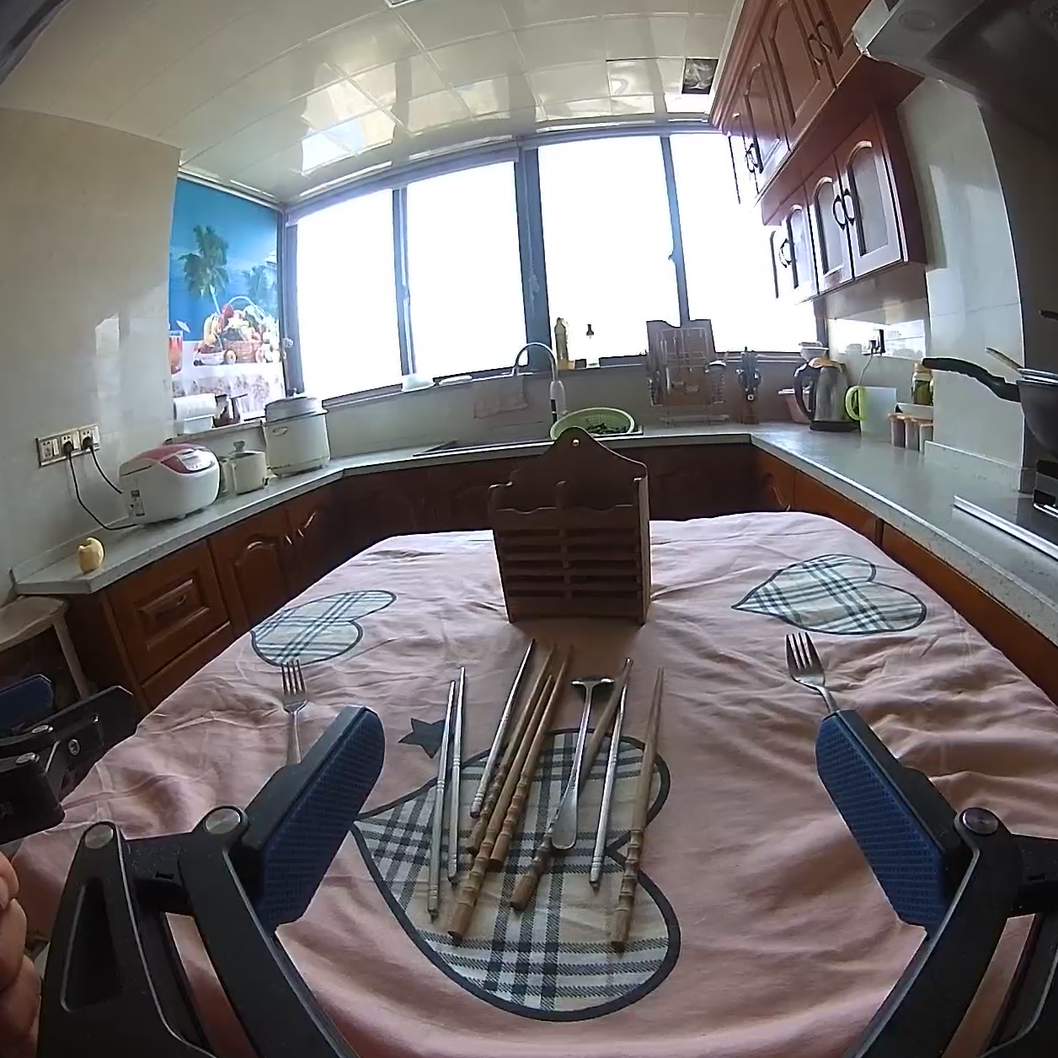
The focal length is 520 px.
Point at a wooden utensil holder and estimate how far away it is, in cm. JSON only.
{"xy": [572, 535], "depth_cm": 45.9}
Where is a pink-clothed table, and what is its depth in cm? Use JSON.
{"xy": [783, 853], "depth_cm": 21.0}
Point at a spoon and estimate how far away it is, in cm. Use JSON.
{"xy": [565, 826], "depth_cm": 24.1}
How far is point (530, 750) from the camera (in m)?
0.304
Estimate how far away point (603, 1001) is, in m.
0.147
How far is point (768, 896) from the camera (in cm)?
18.7
